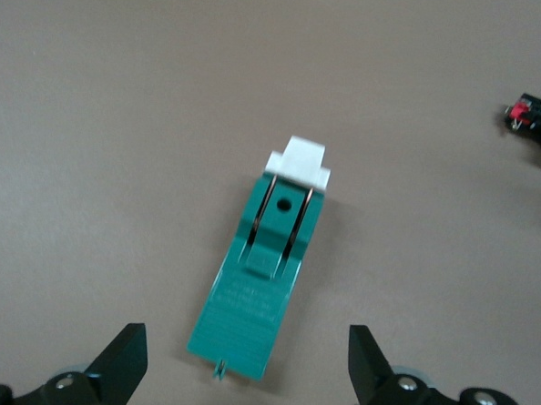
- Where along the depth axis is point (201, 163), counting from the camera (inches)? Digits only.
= 10.3
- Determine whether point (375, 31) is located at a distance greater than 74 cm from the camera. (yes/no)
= no
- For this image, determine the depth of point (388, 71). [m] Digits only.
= 0.315
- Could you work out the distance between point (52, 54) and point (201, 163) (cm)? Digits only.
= 16.1
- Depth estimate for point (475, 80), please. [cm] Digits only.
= 32.1
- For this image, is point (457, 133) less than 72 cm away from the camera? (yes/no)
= yes
